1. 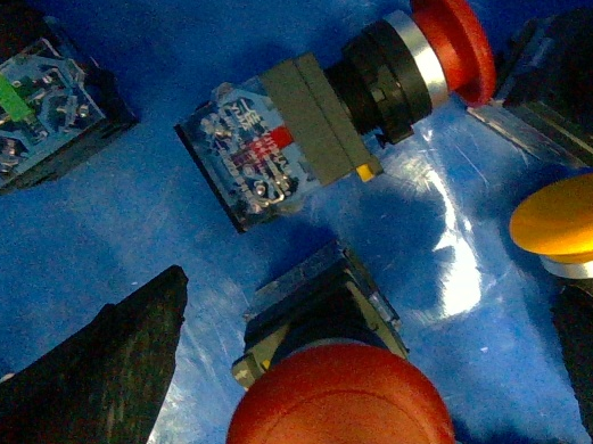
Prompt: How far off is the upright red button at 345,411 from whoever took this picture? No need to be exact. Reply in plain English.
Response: I'd say 68 mm.

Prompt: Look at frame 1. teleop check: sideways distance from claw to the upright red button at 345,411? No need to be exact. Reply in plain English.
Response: Close to 6 mm left.

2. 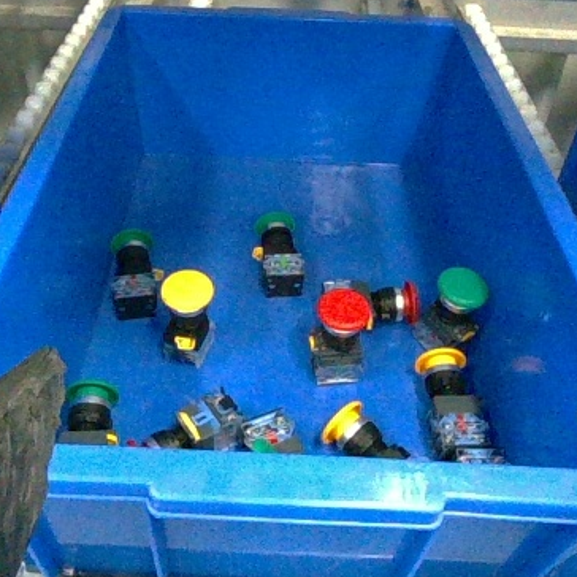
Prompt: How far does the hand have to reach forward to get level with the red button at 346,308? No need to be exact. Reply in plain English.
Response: Around 300 mm forward.

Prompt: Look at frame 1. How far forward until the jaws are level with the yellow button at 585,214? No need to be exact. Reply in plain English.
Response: The yellow button at 585,214: 23 mm.

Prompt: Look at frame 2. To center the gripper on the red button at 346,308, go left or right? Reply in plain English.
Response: I'm going with right.

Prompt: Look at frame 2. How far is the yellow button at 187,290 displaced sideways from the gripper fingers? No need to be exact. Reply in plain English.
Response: Should be 60 mm left.

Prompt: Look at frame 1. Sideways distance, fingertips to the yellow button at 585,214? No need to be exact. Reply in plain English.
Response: 60 mm right, approximately.

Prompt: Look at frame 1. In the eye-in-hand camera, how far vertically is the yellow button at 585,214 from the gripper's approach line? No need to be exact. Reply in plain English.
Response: I'd say 3 mm up.

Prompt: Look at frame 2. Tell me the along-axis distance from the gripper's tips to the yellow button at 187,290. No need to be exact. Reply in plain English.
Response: 313 mm in the pointing direction.

